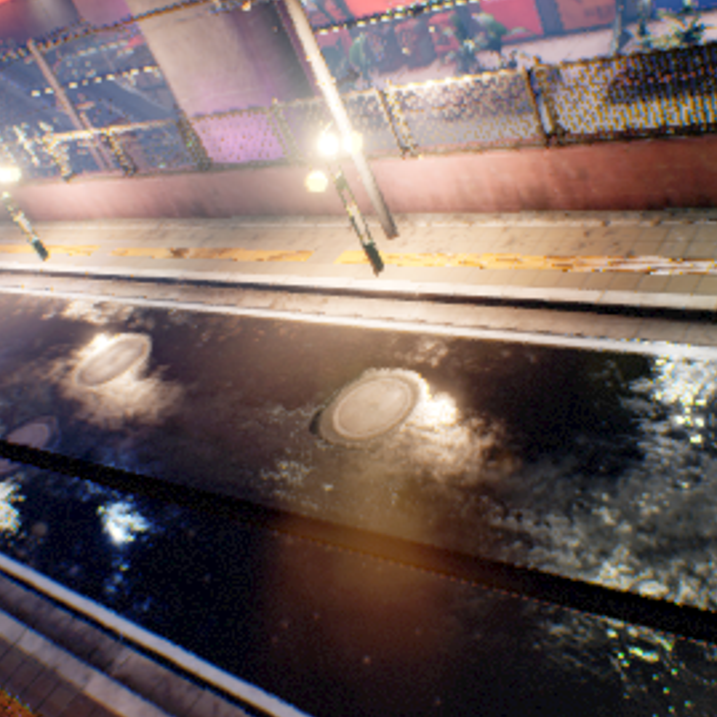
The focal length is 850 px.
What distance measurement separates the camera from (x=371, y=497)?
947cm

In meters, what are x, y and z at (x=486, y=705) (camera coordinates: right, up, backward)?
(1.02, -2.75, -7.11)

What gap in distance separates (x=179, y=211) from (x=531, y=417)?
10785 mm

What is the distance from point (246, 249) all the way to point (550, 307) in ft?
21.8

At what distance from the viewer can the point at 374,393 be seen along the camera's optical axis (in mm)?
10920

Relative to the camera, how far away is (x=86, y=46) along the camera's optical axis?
1505 inches

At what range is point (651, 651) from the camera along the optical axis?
6.91 meters

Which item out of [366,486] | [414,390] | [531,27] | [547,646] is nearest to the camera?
[547,646]

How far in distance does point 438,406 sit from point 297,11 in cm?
580

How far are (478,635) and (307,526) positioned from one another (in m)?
6.59

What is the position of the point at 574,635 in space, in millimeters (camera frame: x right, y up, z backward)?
(1778, -2256, -7270)

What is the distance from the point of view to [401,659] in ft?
25.4

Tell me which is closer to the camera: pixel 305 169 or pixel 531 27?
pixel 305 169

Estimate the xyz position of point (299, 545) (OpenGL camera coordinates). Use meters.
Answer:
(-0.63, -1.96, -9.32)

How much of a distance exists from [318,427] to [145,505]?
2405 millimetres

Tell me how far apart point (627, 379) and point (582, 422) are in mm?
752

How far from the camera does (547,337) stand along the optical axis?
1045cm

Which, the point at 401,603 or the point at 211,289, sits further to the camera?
the point at 211,289

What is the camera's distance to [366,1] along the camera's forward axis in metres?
39.5

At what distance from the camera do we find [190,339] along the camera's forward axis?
14.0 m

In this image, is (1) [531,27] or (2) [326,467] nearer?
(2) [326,467]

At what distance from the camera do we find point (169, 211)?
711 inches

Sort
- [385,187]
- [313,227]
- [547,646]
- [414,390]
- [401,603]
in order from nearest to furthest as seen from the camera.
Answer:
1. [547,646]
2. [401,603]
3. [414,390]
4. [385,187]
5. [313,227]
